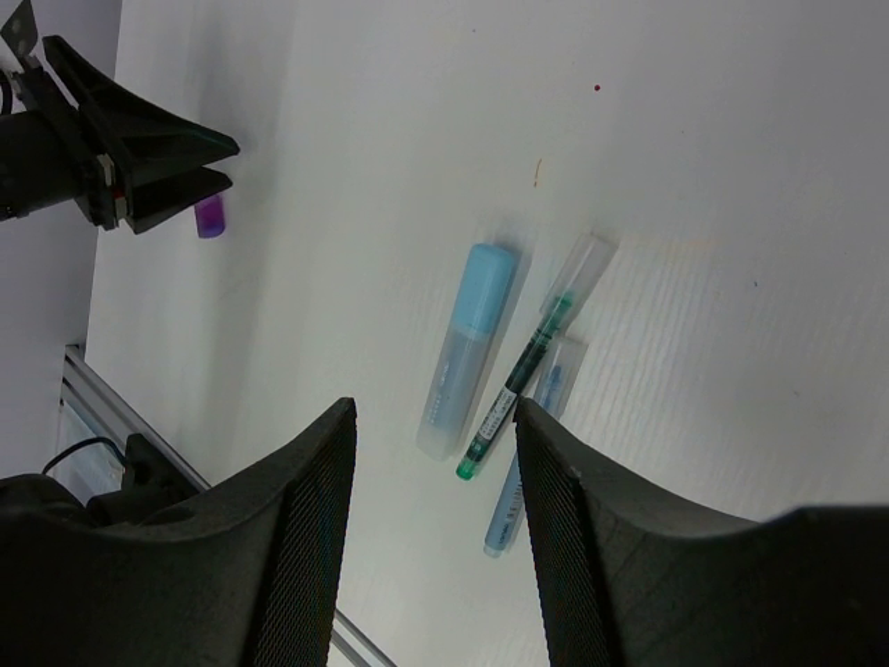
left or right the dark pen at column 521, row 382 ... right
TCP to the dark pen at column 521, row 382 along tool axis (cm) ... 7.3
sideways alignment to the blue pen at column 506, row 516 (cm; use signs: + is right) ... 3.4
the blue pen at column 506, row 516 z-depth (cm) ... 27.2
the highlighter at column 471, row 349 distance along gripper axis (cm) ... 9.2
L/R offset to the highlighter at column 471, row 349 (cm; positive means right) ... 1.8
